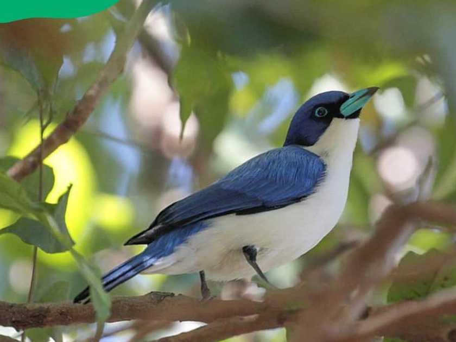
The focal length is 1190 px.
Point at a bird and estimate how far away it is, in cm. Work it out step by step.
Location: (259, 204)
Edges: (74, 301), (375, 89)
Span in the image = sqrt((375 - 74)^2 + (301 - 89)^2) = 368 px
True span: about 15.6 cm
Distance from the camera = focal length * true span / span in the image = 1190 * 15.6 / 368 = 50.4 cm
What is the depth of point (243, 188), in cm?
51.3
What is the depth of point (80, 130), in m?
0.523
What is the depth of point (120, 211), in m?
0.556
